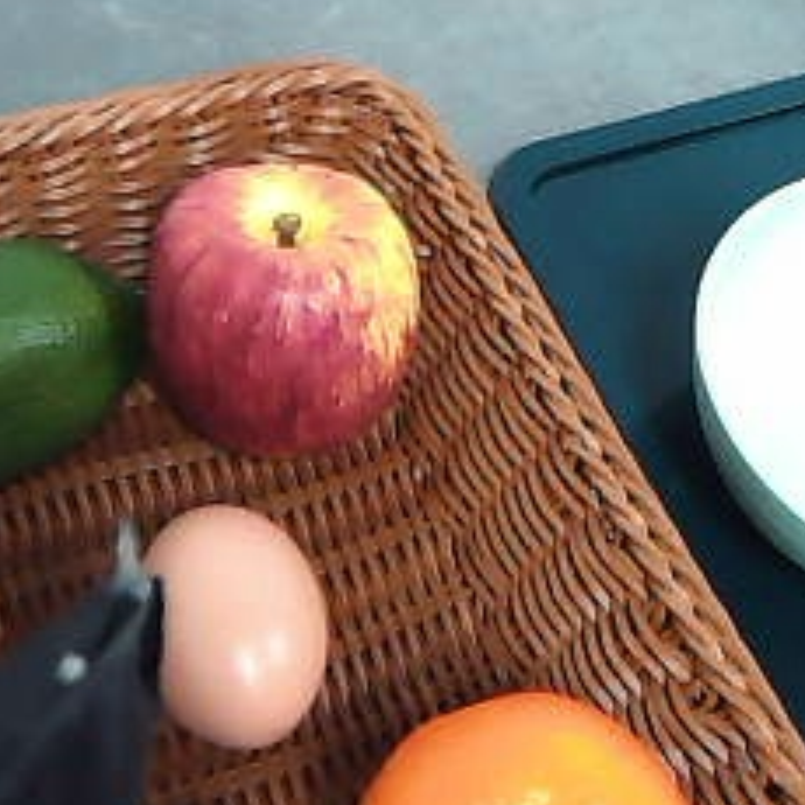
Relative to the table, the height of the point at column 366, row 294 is eight centimetres.
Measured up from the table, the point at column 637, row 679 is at four centimetres.
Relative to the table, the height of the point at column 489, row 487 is three centimetres.
